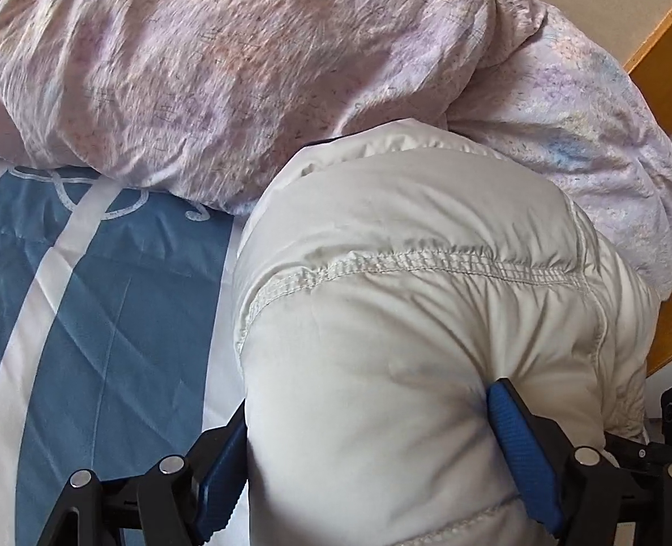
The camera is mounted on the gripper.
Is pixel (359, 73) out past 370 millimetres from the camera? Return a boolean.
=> False
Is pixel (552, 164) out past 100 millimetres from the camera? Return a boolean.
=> True
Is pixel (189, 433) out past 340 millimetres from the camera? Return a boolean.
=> False
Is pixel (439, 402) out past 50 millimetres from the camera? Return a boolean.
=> True
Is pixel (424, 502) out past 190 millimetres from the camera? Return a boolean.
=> False
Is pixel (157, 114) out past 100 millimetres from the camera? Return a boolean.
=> True
